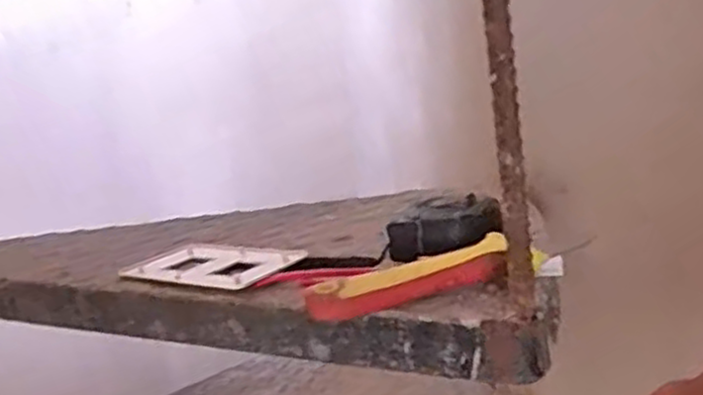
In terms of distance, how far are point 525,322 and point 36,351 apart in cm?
117.0

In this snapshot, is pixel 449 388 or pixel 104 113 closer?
pixel 449 388

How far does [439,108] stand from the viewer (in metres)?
1.245

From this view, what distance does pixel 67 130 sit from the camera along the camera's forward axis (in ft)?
4.289

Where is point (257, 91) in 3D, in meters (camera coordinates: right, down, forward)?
(-0.162, -0.184, 1.293)

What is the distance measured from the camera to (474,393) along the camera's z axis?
76.0 cm

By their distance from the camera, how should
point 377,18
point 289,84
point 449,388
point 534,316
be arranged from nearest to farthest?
point 534,316 < point 449,388 < point 377,18 < point 289,84

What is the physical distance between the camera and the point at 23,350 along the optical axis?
51.59 inches

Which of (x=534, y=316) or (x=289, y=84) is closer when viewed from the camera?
(x=534, y=316)

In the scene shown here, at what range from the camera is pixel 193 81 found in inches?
50.67

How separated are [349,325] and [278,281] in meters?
0.066

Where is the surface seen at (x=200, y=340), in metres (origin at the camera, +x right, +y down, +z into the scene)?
(-0.093, 0.088, 0.459)

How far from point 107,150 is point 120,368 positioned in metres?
0.395

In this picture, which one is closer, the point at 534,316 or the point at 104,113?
the point at 534,316

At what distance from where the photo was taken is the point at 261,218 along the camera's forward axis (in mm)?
657

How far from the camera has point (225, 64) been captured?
4.148ft

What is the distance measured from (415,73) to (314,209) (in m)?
0.611

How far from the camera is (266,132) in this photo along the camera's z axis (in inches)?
52.39

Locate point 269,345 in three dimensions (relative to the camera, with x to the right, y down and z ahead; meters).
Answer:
(-0.048, 0.088, 0.441)

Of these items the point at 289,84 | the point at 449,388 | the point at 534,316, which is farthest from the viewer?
the point at 289,84

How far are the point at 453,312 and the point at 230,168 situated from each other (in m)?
1.006

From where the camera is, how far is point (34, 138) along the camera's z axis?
129.2cm

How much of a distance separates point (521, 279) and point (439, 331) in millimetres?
51
